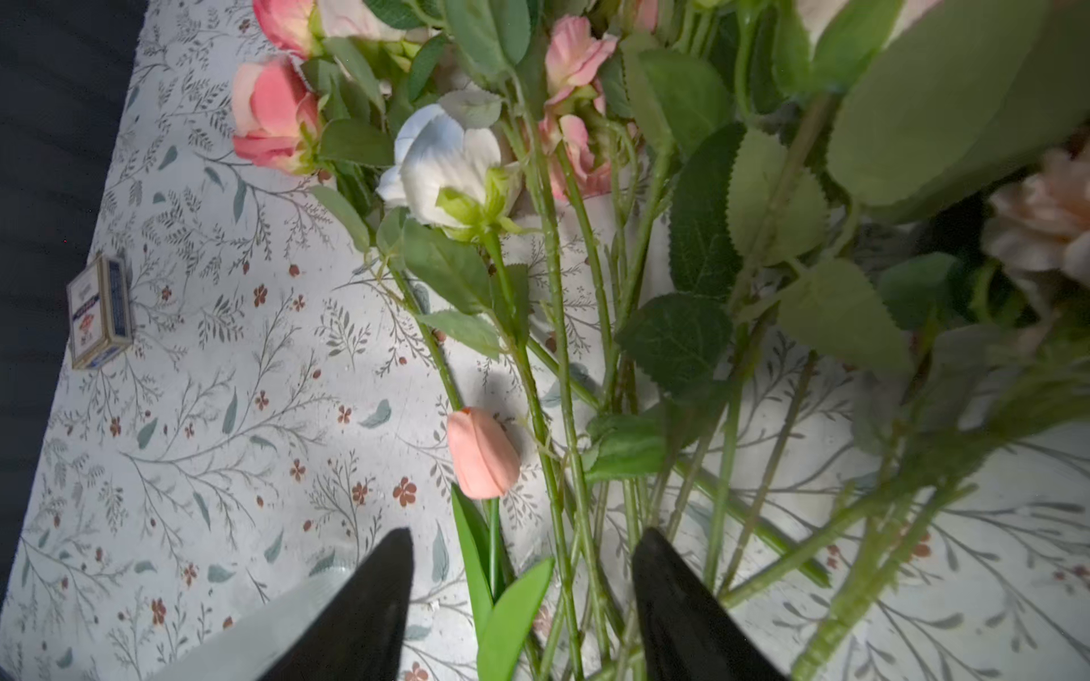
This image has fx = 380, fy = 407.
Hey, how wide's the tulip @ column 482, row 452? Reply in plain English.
It's about 3.1 cm across.

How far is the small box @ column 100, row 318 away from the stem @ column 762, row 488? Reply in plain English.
About 54.2 cm, straight-line.

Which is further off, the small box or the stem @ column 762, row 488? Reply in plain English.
That's the small box.

